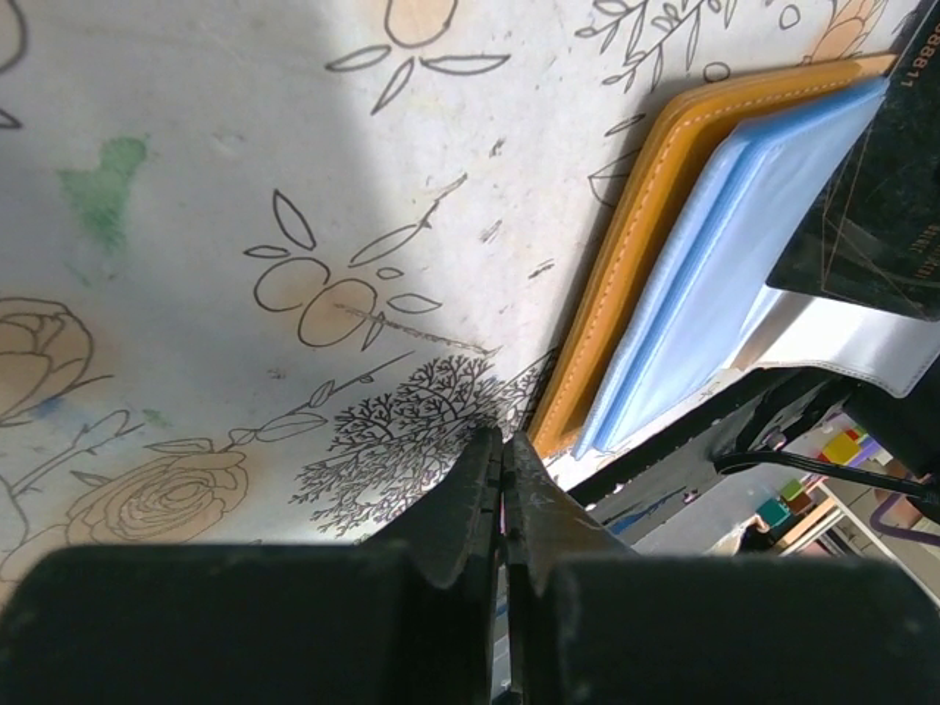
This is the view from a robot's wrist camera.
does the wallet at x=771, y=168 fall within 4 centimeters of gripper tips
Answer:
no
